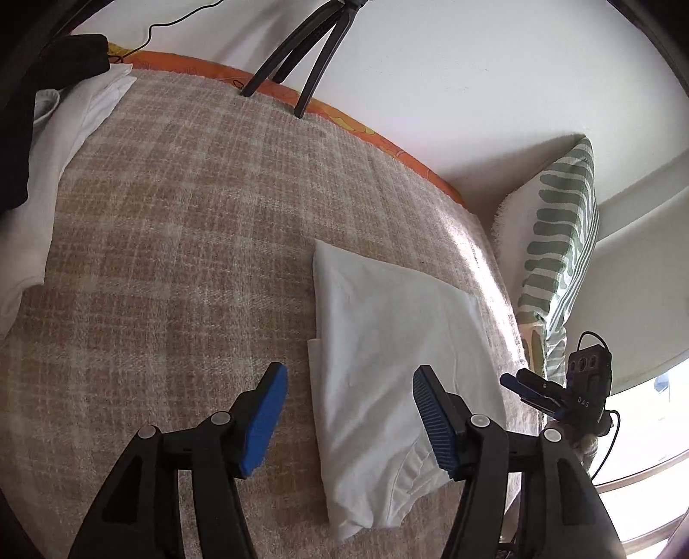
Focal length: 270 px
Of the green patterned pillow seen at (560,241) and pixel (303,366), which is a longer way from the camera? The green patterned pillow seen at (560,241) is more distant.
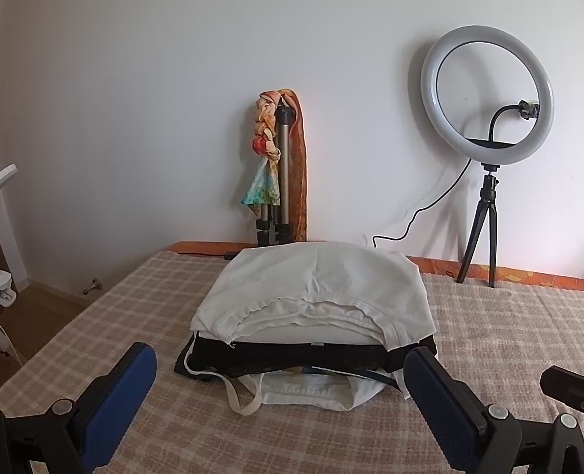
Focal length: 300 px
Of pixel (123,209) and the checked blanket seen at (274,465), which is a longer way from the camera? Pixel (123,209) is more distant.
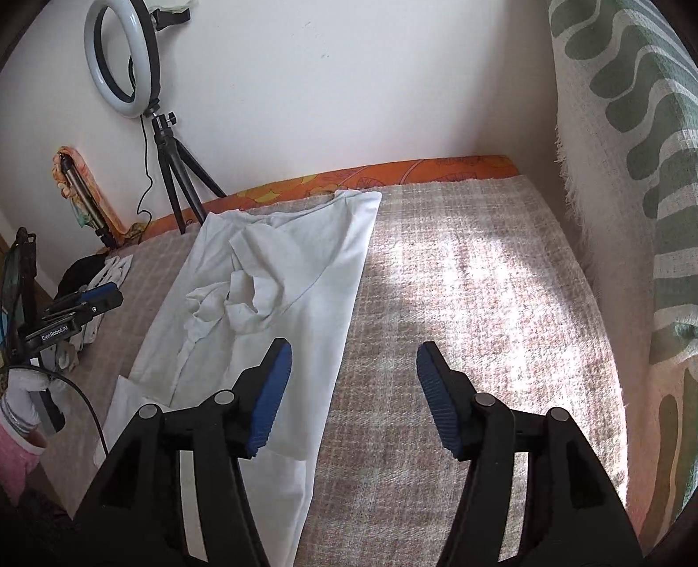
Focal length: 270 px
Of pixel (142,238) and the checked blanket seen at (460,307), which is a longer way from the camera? Pixel (142,238) is more distant.
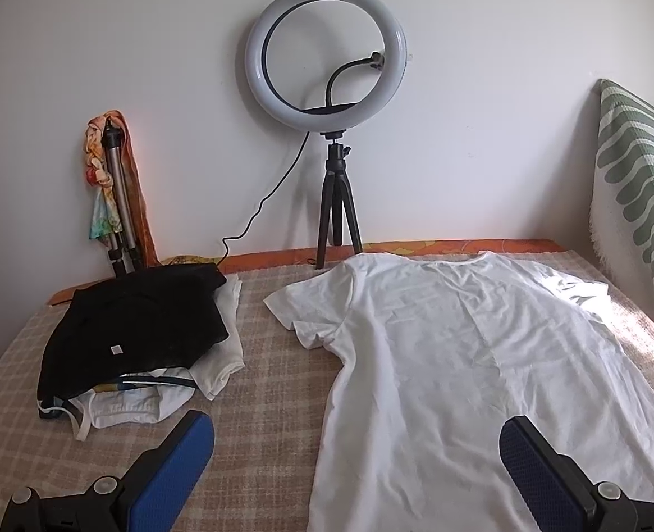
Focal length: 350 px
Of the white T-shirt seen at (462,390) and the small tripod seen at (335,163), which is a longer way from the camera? The small tripod is more distant.
